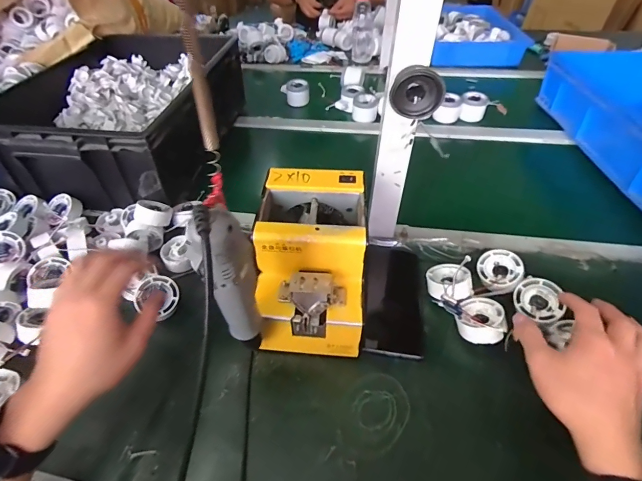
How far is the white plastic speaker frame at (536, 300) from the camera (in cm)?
45.5
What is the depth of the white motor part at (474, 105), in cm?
85.8
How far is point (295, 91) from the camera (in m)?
0.936
